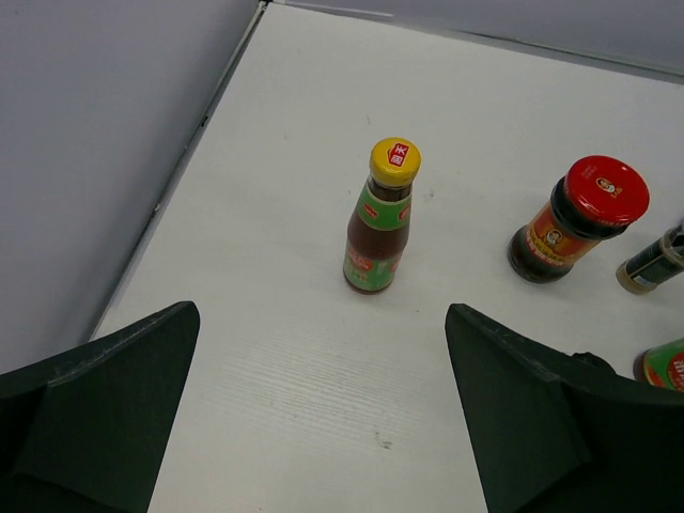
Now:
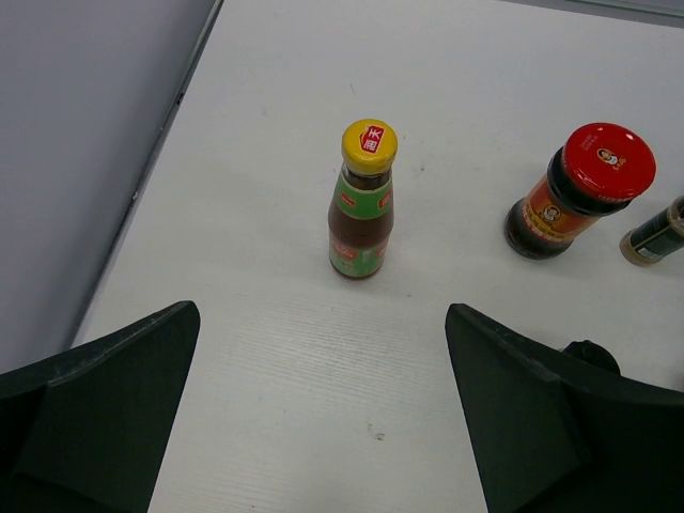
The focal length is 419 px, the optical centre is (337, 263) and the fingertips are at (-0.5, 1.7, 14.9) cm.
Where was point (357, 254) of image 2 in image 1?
[373, 266]
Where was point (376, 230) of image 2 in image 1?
[393, 243]
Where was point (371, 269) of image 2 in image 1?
[383, 283]
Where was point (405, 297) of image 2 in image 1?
[414, 312]
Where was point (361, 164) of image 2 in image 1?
[388, 175]
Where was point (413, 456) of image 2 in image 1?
[417, 465]
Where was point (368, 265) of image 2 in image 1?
[381, 278]
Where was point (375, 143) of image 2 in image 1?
[401, 158]
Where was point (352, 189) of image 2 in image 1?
[375, 200]
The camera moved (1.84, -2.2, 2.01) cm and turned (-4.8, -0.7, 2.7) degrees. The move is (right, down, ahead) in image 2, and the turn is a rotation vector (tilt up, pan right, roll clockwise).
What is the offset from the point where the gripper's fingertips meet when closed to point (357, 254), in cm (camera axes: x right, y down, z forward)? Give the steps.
Same point in image 1: (373, 266)
Lens distortion: small
Corrected for the turn = (373, 266) rotated by (4.8, 0.7, -2.7) degrees = (378, 229)
Shift in y = 229 - 254 = -25 px
Pixels from centre = 229 - 263 = -34 px
Depth = (focal length · move down - pixels from centre · move ahead) / shift = (419 · (-2.2) - (-34) · 2.01) / (-25) = (-921.8 - (-68.34)) / (-25) = -853.46 / (-25) = 34.1 cm
Right of the camera = (x - centre x) · depth / focal length = (357 - 337) · 34.1 / 419 = 1.6 cm
Down from the camera = (y - centre y) · depth / focal length = (254 - 263) · 34.1 / 419 = -0.7 cm
From the fingertips = (right, down, depth) - fingertips = (1.6, -0.7, 34.1) - (-0.5, 1.7, 14.9) = (2.1, -2.4, 19.2) cm
Between the fingers? no
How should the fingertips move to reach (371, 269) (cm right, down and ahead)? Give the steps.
Same point in image 1: (383, 283)
Lens distortion: small
Corrected for the turn = (383, 283) rotated by (4.8, 0.7, -2.7) degrees = (388, 246)
Shift in y = 246 - 269 = -23 px
Pixels from centre = 246 - 263 = -17 px
Depth = (focal length · move down - pixels from centre · move ahead) / shift = (419 · (-2.2) - (-17) · 2.01) / (-23) = (-921.8 - (-34.17)) / (-23) = -887.63 / (-23) = 38.6 cm
Right of the camera = (x - centre x) · depth / focal length = (371 - 337) · 38.6 / 419 = 3.1 cm
Down from the camera = (y - centre y) · depth / focal length = (269 - 263) · 38.6 / 419 = 0.6 cm
From the fingertips = (right, down, depth) - fingertips = (3.1, 0.6, 38.6) - (-0.5, 1.7, 14.9) = (3.6, -1.1, 23.7) cm
Between the fingers? no
